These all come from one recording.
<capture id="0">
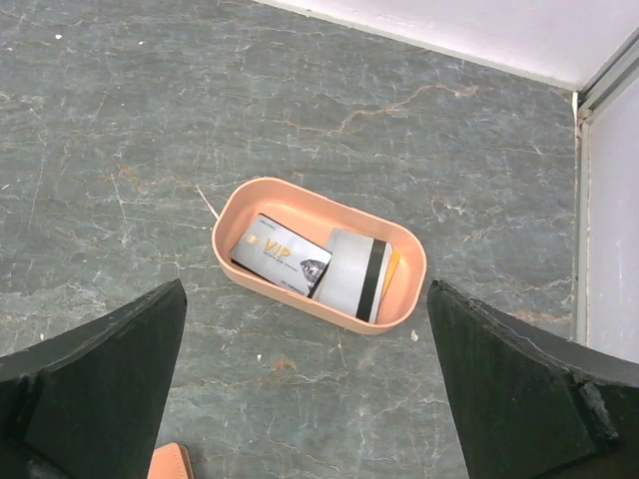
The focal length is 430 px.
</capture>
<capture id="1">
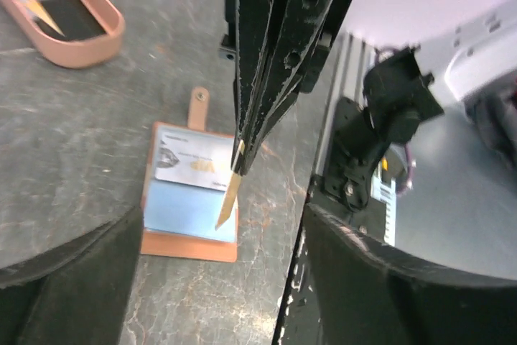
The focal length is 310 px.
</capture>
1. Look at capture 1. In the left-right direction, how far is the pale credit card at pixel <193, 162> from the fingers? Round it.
3 cm to the left or so.
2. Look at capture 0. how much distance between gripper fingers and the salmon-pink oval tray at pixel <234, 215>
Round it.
27 cm, roughly.
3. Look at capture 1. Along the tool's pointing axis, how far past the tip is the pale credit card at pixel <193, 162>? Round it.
Around 15 cm to go.
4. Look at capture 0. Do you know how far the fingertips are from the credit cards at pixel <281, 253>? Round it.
roughly 27 cm
